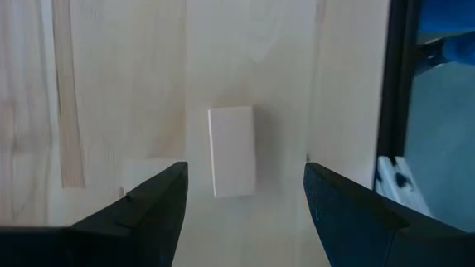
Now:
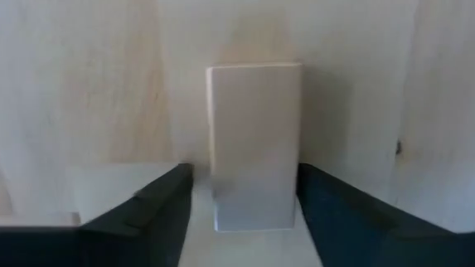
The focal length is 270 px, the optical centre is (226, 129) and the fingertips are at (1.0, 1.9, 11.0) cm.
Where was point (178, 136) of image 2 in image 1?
[191, 145]
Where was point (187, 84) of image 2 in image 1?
[197, 117]
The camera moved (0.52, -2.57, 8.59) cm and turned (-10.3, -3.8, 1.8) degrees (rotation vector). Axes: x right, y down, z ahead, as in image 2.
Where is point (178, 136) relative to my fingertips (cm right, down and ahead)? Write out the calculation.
Same point in image 1: (191, 145)
Lens distortion: small
Corrected for the turn = (191, 145) rotated by (10.3, 3.8, -1.8) degrees = (209, 97)
Disparity in y = 97 - 136 = -39 px
Pixels from centre = 97 - 129 = -32 px
Depth = (focal length · move down - pixels from centre · move ahead) / disparity = (270 · (-2.57) - (-32) · 8.59) / (-39) = (-693.9 - (-274.88)) / (-39) = -419.02 / (-39) = 10.7 cm
Right of the camera = (x - centre x) · depth / focal length = (178 - 226) · 10.7 / 270 = -1.9 cm
Down from the camera = (y - centre y) · depth / focal length = (136 - 129) · 10.7 / 270 = 0.3 cm
From the fingertips = (right, down, depth) - fingertips = (-1.9, 0.3, 10.7) - (1.0, 1.9, 11.0) = (-2.9, -1.6, -0.3) cm
Would the fingertips close on that exact spot? maybe
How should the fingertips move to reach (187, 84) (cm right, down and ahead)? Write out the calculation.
Same point in image 1: (197, 117)
Lens distortion: small
Corrected for the turn = (197, 117) rotated by (10.3, 3.8, -1.8) degrees = (213, 68)
Disparity in x = 213 - 187 = 26 px
Pixels from centre = 213 - 226 = -13 px
Depth = (focal length · move right - pixels from centre · move ahead) / disparity = (270 · 0.52 - (-13) · 8.59) / 26 = (140.4 - (-111.67)) / 26 = 252.07 / 26 = 9.7 cm
Right of the camera = (x - centre x) · depth / focal length = (187 - 226) · 9.7 / 270 = -1.4 cm
Down from the camera = (y - centre y) · depth / focal length = (84 - 129) · 9.7 / 270 = -1.6 cm
From the fingertips = (right, down, depth) - fingertips = (-1.4, -1.6, 9.7) - (1.0, 1.9, 11.0) = (-2.4, -3.5, -1.3) cm
Would the fingertips close on that exact spot? no
